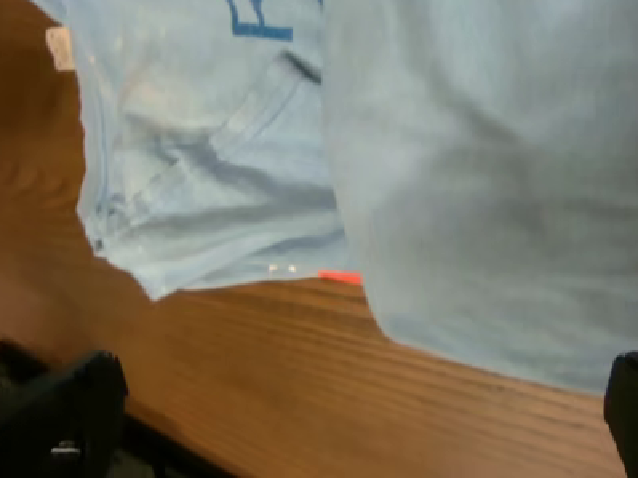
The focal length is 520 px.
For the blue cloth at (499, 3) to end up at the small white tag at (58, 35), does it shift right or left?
left

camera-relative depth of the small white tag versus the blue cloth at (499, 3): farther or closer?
farther

